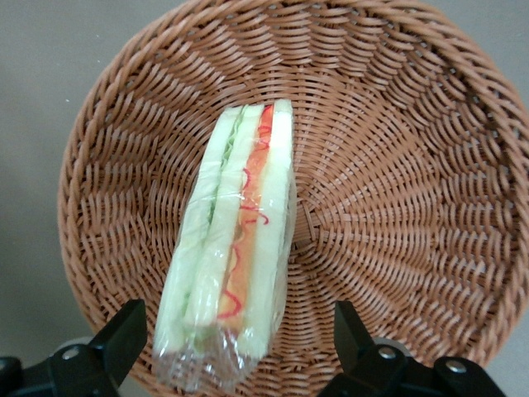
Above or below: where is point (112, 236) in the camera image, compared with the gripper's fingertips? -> Above.
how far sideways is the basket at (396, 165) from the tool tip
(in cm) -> Right by 10 centimetres.
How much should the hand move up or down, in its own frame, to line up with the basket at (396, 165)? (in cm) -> Up by 7 centimetres.
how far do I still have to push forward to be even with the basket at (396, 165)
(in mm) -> 69 millimetres.
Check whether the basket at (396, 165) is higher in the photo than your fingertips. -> Yes.
